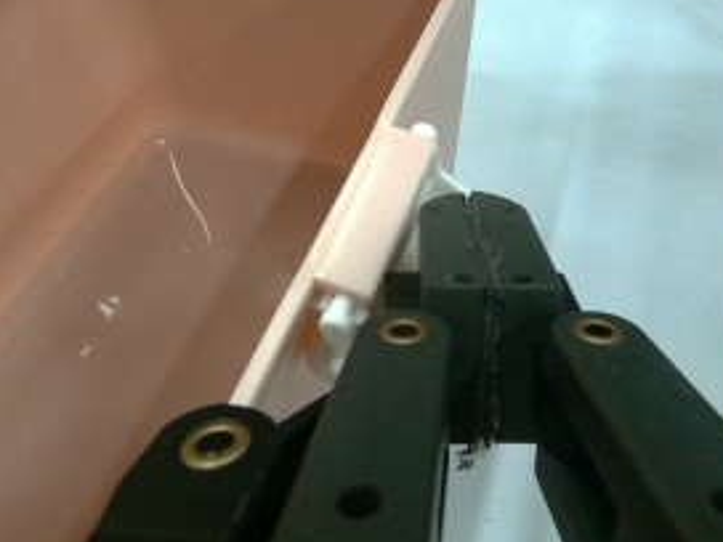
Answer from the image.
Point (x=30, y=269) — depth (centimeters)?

24.1 centimeters

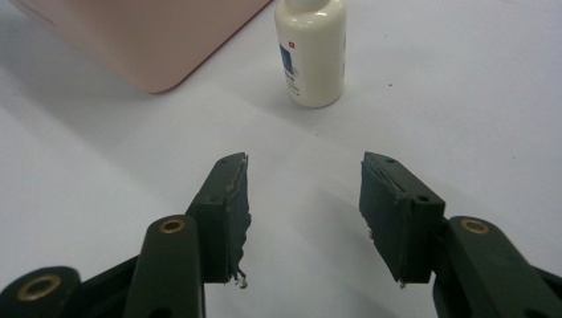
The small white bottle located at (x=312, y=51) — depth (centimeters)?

12.4 centimeters

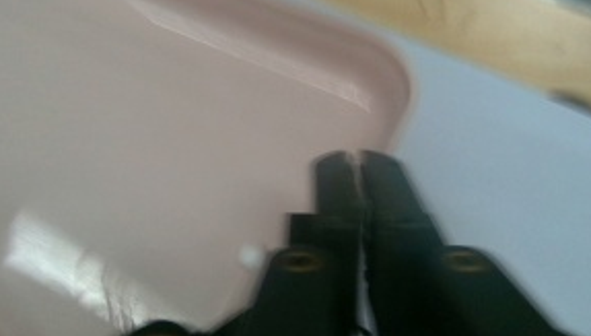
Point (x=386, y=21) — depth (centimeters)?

27.8 centimeters

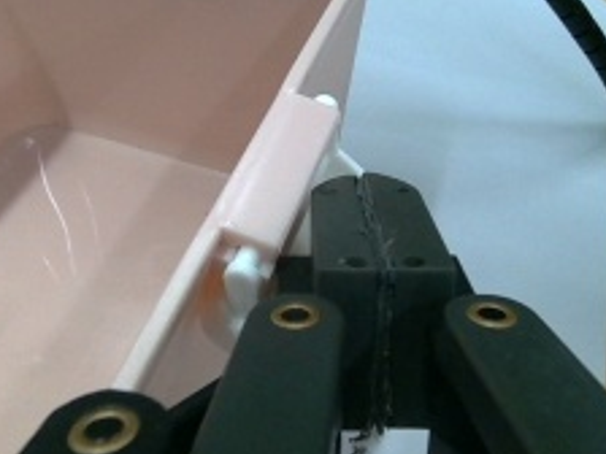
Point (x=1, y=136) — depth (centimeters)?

25.8 centimeters

